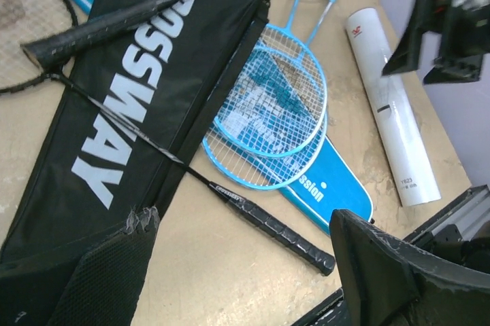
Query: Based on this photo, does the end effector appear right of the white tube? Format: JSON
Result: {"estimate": false}
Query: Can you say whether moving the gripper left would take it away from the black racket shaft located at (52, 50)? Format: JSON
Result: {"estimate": false}
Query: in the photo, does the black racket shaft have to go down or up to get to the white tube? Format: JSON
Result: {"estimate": "down"}
